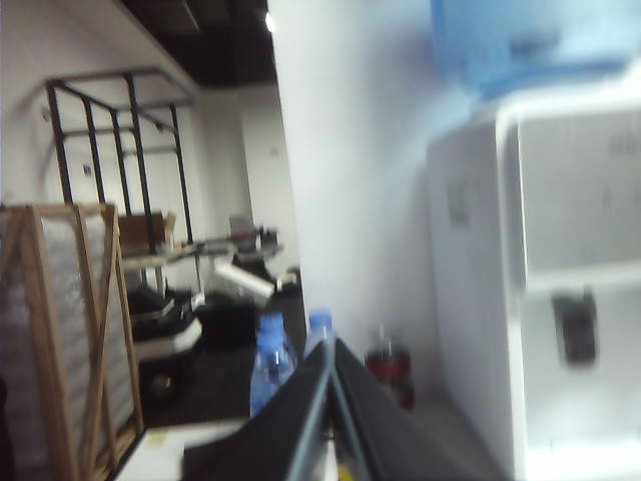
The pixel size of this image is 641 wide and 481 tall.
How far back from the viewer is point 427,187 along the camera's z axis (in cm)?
69.1

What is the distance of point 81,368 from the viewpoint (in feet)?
6.288

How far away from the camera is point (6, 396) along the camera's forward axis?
167.1 centimetres

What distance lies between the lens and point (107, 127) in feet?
12.028

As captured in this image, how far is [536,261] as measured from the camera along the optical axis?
1.408 ft

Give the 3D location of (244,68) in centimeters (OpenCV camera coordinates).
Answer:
(-85.5, -175.8, 462.5)

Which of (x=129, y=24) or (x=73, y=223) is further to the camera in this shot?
(x=129, y=24)

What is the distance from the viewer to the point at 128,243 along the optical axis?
345.3cm

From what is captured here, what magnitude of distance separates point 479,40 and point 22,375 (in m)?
1.884

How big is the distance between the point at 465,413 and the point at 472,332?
14.7cm

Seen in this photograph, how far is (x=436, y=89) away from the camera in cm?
66.6

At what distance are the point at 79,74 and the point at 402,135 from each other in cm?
343.8

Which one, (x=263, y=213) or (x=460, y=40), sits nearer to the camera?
(x=460, y=40)

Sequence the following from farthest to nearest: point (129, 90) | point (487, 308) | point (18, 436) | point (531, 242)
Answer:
point (129, 90), point (18, 436), point (487, 308), point (531, 242)

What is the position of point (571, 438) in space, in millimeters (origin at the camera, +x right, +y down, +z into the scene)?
(275, 224, 519)

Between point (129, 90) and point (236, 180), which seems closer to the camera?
point (129, 90)

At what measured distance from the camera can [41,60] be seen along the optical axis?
2887 mm

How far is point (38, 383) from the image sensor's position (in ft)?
5.503

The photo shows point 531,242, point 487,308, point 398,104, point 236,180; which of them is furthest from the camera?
point 236,180

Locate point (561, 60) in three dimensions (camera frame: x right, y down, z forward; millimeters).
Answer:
(222, -173, 436)

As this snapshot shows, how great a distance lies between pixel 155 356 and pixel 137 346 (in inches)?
5.25

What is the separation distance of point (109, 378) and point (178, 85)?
3388 millimetres

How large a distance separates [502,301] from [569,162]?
0.150 meters
